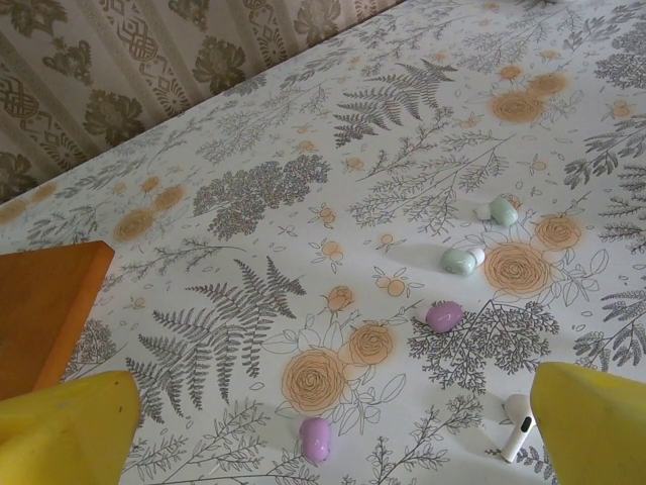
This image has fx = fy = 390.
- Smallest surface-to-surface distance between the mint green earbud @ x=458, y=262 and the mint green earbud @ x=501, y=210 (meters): 0.03
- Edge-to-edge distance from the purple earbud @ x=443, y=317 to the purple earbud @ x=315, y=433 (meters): 0.08
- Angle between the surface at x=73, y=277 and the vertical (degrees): 88
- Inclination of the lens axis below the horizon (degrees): 50
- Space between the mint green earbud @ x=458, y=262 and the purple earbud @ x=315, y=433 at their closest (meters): 0.12
